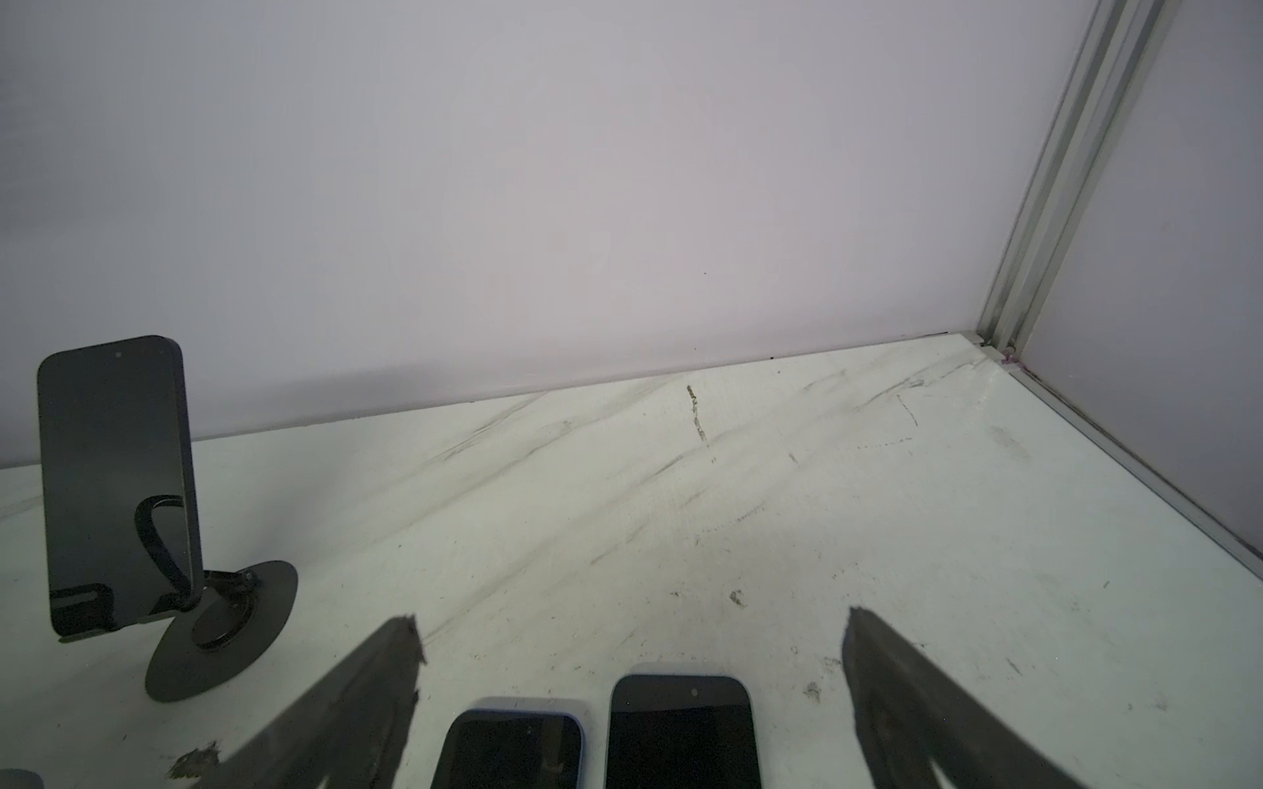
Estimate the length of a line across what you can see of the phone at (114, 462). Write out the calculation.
Physical size ≈ 14.5 cm
Edges: (103, 344), (129, 624)
Size in pixels = √((129 - 103)² + (624 - 344)²) = 281 px
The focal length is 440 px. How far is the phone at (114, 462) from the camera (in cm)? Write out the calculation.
Depth = focal length × physical size / size in pixels = 440 × 14.5 / 281 = 22.7 cm
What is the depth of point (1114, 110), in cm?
33.9
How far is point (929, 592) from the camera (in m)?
0.26
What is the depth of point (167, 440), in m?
0.25
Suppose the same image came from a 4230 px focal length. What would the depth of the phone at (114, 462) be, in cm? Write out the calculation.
Depth = focal length × physical size / size in pixels = 4230 × 14.5 / 281 = 218.3 cm
